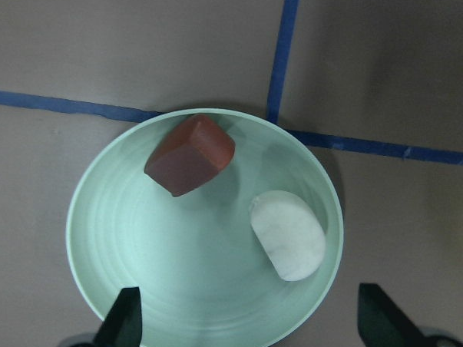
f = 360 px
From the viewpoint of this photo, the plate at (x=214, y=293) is 29.1 cm away.
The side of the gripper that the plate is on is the left.
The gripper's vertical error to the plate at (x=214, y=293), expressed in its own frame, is 6.0 cm down.
